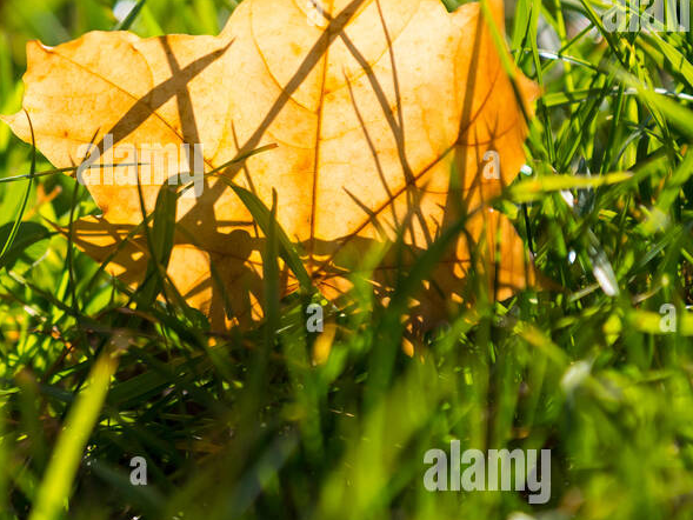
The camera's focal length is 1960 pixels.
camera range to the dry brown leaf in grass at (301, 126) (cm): 39.8
